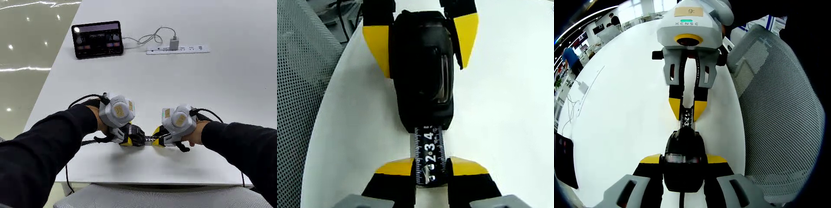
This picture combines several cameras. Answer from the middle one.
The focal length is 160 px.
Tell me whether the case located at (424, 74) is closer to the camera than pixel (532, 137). Yes
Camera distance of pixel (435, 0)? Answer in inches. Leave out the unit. 13.2
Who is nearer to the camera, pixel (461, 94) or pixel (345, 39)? pixel (461, 94)
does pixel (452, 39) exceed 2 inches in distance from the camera Yes
